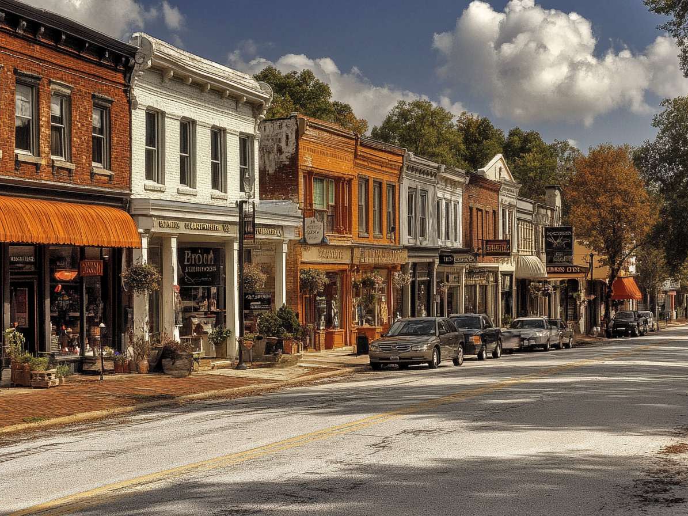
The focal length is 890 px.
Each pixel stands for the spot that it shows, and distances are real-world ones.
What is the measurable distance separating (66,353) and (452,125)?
48977 millimetres

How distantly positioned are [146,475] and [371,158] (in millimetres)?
28815

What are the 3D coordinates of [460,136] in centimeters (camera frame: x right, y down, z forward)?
(900, -937, 6880)

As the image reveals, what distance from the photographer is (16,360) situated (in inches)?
769

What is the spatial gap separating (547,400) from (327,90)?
39978 millimetres

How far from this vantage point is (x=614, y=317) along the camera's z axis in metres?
60.3

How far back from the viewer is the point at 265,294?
86.7 ft

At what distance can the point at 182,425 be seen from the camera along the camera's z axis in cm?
1425

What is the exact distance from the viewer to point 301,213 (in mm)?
31690

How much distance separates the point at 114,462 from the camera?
10669 millimetres

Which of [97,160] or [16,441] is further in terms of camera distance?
[97,160]

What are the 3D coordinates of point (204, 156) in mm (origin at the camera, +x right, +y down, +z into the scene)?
(-4213, -3056, 26913)

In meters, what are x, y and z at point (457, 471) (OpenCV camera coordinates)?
(1.22, 2.29, 9.54)

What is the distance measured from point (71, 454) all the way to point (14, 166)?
10.5m

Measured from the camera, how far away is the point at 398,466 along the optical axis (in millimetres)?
9905

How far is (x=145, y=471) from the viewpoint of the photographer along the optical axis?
9.86m

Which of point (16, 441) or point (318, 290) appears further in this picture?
point (318, 290)

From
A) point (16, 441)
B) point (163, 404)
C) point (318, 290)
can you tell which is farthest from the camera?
point (318, 290)

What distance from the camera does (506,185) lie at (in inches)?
2198

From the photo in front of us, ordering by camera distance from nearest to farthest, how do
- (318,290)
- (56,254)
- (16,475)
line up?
1. (16,475)
2. (56,254)
3. (318,290)

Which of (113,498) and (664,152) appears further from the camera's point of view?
(664,152)

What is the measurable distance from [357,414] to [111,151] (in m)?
11.9

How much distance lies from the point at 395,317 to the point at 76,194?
2095 centimetres
